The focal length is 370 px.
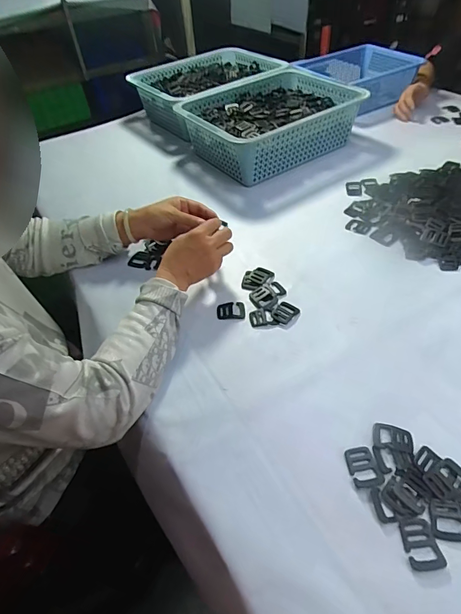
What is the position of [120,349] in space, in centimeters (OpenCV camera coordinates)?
(-13.4, 5.2, 45.7)

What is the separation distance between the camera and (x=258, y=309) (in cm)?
58.7

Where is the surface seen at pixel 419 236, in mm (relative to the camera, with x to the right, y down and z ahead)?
(340, -126, 673)

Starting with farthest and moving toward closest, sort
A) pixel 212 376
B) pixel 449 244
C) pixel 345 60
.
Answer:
pixel 345 60
pixel 449 244
pixel 212 376

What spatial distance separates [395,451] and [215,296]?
337 millimetres

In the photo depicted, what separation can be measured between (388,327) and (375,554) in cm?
30.2

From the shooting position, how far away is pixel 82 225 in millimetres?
658

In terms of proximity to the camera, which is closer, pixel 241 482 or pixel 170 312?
pixel 241 482

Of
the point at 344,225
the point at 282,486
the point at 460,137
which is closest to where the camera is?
the point at 282,486

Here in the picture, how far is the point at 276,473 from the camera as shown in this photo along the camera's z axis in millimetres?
422

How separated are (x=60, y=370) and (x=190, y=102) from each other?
2.499 feet

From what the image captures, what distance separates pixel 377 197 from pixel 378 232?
0.119 metres

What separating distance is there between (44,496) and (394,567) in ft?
1.574

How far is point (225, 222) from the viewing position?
75.2cm

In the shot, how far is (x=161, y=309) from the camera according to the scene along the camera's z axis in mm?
519

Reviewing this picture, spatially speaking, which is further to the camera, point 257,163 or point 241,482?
point 257,163

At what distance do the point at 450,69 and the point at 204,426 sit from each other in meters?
1.410

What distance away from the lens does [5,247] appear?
2.060 feet

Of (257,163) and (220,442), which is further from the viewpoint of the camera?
(257,163)

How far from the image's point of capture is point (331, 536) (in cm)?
37.2

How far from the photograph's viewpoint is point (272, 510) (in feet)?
1.298

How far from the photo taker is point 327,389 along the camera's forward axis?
1.622 ft

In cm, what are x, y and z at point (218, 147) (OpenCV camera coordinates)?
(-2.7, -35.4, 83.4)
